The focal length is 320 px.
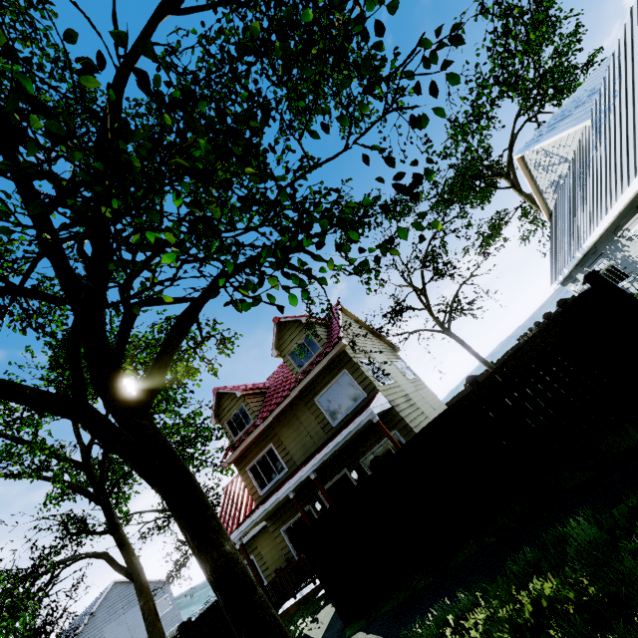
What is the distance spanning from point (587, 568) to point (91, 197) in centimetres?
680

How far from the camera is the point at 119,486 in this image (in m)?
19.3

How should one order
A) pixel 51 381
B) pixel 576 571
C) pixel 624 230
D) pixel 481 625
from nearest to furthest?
pixel 576 571 < pixel 481 625 < pixel 624 230 < pixel 51 381

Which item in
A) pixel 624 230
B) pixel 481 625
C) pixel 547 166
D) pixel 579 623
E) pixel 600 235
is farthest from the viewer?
pixel 547 166

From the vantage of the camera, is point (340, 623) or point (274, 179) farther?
point (340, 623)

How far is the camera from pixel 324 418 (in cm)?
1338

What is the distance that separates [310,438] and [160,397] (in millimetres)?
6260

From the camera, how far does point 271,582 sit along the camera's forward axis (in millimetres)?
11695

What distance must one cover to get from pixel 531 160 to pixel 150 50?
70.8 ft

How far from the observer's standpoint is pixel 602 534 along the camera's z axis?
371 cm

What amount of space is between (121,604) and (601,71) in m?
55.9

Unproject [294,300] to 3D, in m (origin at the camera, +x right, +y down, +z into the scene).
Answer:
(-0.27, -0.21, 3.59)

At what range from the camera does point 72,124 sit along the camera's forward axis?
2.74 meters

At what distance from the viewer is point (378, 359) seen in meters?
15.9

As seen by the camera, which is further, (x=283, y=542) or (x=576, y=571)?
(x=283, y=542)

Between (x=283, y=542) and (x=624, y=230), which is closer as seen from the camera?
(x=624, y=230)

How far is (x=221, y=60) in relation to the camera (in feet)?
22.3

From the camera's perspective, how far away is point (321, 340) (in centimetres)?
1384

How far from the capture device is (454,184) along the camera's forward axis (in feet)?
64.3

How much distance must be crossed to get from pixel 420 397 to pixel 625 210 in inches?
413

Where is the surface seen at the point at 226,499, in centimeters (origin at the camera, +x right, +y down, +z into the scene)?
(-547, 1073, 1892)

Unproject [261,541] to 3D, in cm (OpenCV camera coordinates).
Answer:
(-274, 1063, 1523)

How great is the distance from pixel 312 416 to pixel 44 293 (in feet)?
32.6
